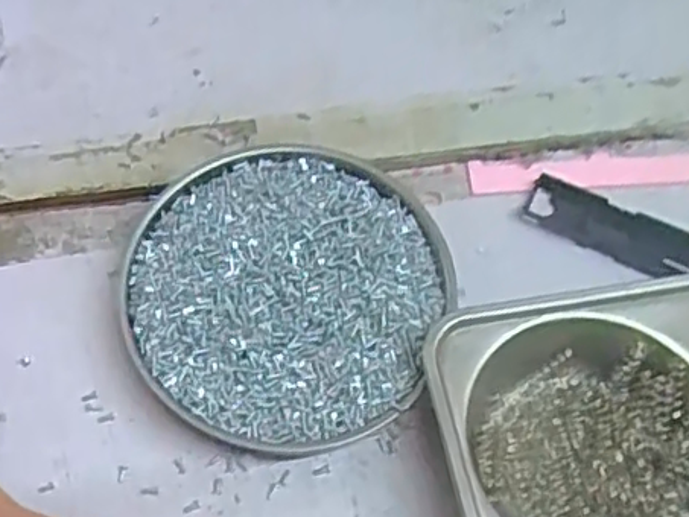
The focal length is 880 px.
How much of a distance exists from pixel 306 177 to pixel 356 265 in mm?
47

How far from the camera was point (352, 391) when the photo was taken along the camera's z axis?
343mm

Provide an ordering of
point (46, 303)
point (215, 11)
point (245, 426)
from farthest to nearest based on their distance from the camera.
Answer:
point (215, 11) > point (46, 303) > point (245, 426)

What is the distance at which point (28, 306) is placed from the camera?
37.1 centimetres

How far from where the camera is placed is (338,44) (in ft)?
1.443

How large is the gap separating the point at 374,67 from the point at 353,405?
0.175 m

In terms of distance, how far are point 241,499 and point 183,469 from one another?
2.6cm

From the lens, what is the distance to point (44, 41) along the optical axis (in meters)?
0.423

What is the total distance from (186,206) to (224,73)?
0.086 metres

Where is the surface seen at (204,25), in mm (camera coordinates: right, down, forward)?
(-70, -116, 442)

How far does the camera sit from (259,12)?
1.471ft

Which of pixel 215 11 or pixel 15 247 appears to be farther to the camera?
pixel 215 11

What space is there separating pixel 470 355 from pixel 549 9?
21.2 centimetres

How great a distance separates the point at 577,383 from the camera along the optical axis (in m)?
0.358

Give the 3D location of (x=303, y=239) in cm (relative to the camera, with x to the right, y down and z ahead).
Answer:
(-1.7, -0.8, 37.2)

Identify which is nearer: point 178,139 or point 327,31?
point 178,139

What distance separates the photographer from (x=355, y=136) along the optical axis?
411mm

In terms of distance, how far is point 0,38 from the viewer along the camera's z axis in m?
0.424

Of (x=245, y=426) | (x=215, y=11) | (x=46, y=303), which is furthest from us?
(x=215, y=11)

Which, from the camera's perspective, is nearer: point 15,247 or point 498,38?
point 15,247

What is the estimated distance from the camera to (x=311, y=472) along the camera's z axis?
349 millimetres

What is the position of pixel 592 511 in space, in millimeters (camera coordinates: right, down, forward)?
(91, 94, 328)

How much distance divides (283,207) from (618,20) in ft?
0.679
